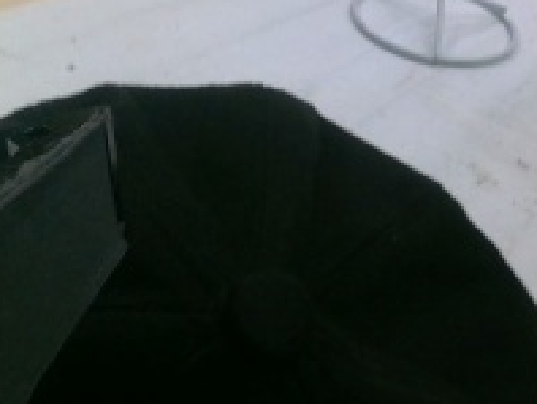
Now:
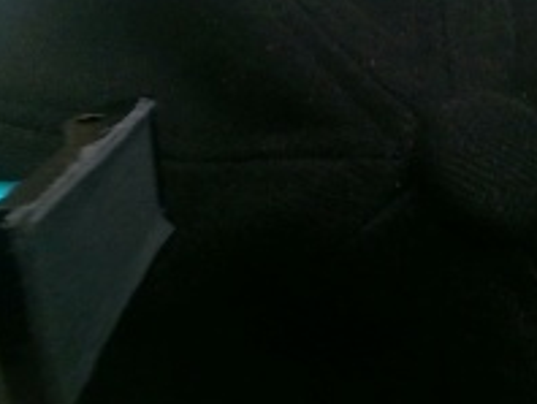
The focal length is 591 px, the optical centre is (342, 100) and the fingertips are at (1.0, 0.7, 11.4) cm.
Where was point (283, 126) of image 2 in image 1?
[143, 288]
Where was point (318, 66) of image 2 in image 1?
[167, 248]
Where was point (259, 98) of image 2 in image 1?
[125, 265]
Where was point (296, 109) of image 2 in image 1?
[152, 277]
